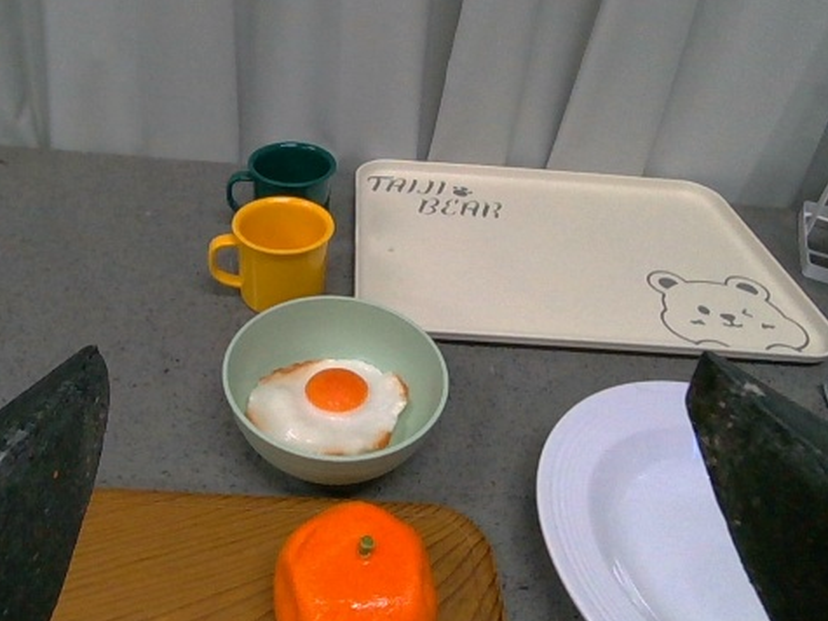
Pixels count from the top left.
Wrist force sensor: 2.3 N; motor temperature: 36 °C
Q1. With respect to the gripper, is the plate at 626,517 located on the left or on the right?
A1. Right!

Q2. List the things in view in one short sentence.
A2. There are two mugs, a tray, a bowl with a fried egg, a white plate, a wooden board and an orange fruit.

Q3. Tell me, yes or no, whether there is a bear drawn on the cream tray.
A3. Yes, there is a bear drawing.

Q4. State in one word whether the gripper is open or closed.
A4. Open

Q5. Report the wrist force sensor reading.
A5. 2.3 N

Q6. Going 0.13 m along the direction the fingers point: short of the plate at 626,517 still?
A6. Yep

